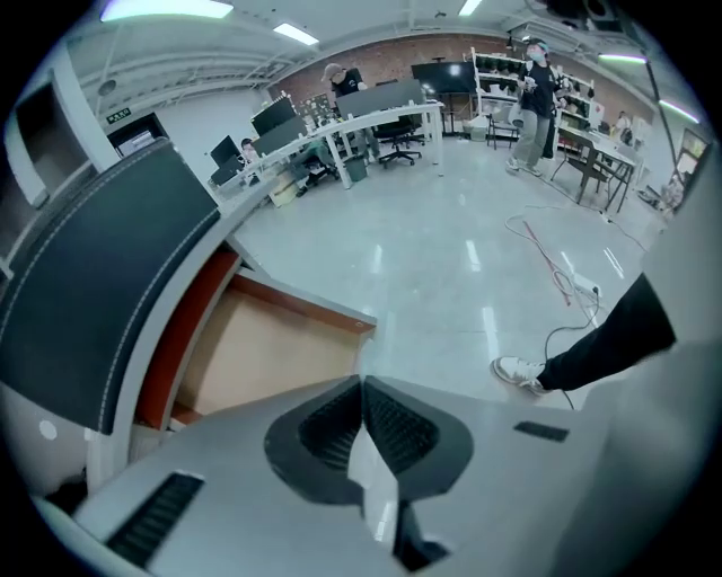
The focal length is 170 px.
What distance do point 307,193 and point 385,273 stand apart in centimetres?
234.0

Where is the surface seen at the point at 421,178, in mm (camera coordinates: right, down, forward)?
(714, -1310, 1715)

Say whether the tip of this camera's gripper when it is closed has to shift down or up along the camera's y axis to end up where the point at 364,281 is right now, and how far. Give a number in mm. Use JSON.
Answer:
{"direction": "up", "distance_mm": 110}

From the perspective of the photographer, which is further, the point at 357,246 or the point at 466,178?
the point at 466,178

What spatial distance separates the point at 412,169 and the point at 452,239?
1566 millimetres

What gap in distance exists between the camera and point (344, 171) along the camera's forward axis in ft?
6.21

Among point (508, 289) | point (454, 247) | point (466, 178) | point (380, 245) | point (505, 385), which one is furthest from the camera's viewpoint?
point (466, 178)

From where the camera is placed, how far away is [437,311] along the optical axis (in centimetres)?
80.9

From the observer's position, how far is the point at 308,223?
180.1cm

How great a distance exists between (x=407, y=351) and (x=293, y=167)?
9.769 ft

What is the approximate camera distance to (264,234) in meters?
2.06

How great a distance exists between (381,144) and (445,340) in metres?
4.14

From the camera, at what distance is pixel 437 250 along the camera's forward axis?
1034mm

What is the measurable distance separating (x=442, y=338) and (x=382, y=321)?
307 millimetres

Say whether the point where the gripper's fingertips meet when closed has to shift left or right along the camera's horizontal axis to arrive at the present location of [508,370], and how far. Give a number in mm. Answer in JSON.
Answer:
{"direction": "right", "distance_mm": 603}

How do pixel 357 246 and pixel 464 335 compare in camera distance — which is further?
pixel 357 246

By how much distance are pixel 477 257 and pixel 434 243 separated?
29.2 centimetres

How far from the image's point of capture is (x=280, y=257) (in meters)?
1.57

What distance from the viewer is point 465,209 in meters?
1.20

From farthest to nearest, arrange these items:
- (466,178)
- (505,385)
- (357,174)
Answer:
(357,174) → (466,178) → (505,385)

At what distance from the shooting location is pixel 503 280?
0.78 m

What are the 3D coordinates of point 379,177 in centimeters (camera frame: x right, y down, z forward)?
(25.9, -151.8, 202.7)

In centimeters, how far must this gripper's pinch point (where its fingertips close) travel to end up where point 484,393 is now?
75.0

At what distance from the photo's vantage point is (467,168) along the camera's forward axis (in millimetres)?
1643

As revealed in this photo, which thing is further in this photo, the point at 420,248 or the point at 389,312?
the point at 420,248

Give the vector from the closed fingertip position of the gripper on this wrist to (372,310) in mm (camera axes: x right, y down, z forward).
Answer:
(61, 59, 818)

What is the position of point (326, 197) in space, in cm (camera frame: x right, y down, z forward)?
(-45.5, -125.2, 210.3)
